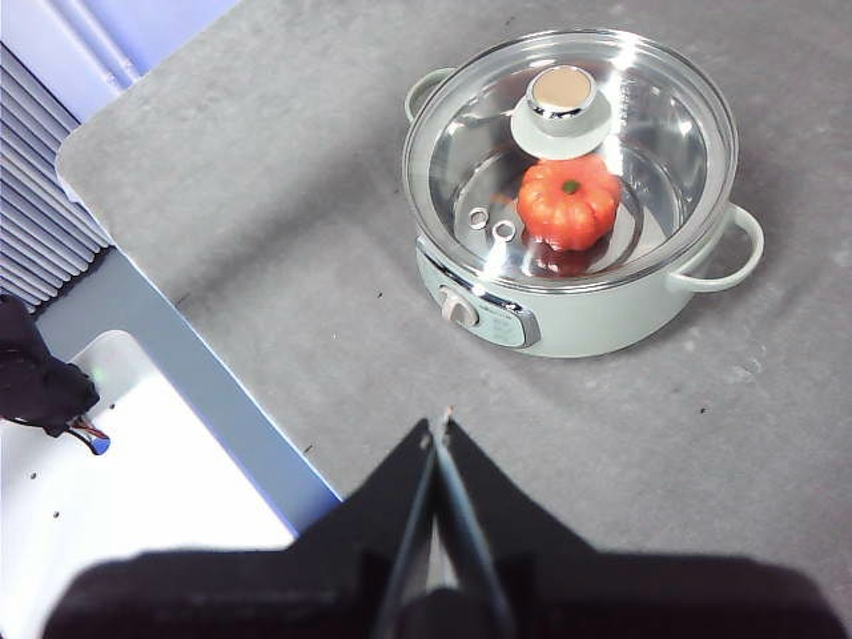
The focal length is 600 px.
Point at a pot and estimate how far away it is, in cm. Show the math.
Location: (573, 320)
Edge pixels: (417, 233), (738, 150)
Span in the image = sqrt((738 - 417)^2 + (233 - 150)^2) = 332 px
True span: about 22.9 cm
Distance = focal length * true span / span in the image = 600 * 22.9 / 332 = 41.4 cm
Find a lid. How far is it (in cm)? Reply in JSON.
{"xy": [459, 159], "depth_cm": 53.0}
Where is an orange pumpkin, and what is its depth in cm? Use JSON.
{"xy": [570, 203], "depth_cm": 46.6}
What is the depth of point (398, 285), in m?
0.58
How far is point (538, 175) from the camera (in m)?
0.48
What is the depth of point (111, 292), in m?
1.58
